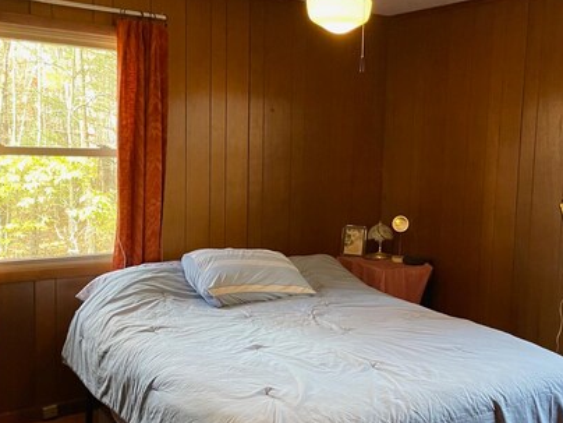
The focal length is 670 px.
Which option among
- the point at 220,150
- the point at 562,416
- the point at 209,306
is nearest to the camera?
the point at 562,416

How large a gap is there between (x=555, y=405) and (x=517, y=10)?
232 cm

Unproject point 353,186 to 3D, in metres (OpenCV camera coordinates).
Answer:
(0.49, -0.17, 4.53)

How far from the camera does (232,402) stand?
6.88 feet

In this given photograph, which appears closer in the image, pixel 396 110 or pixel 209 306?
pixel 209 306

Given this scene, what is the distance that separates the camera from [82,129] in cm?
364

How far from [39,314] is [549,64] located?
3.02m

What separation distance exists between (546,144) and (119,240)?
2379 mm

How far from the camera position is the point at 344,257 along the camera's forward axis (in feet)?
14.0

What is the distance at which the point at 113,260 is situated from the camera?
145 inches

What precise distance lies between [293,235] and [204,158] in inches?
31.2

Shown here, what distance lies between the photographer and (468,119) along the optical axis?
3993mm

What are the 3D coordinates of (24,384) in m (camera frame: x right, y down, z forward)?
(-1.32, 0.89, 3.55)

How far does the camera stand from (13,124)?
3461 mm

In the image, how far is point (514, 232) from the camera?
3.74 meters

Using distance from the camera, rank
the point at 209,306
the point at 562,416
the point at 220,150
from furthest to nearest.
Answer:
the point at 220,150, the point at 209,306, the point at 562,416

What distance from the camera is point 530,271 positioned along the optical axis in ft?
12.0

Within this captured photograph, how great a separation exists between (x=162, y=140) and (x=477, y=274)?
2013mm

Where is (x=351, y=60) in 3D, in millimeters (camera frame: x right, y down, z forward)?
(474, -1008, 4456)

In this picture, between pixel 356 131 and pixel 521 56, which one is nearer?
pixel 521 56

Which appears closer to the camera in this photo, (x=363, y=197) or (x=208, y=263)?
(x=208, y=263)

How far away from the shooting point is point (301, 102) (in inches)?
169

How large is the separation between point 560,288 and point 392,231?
4.19 feet
